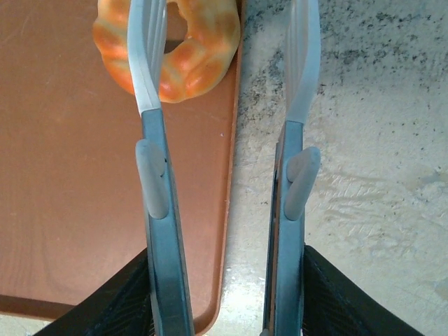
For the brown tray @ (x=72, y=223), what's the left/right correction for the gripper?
5.2 in left

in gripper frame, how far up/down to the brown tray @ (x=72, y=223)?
3.1 in down

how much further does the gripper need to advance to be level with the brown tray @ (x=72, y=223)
4.4 in

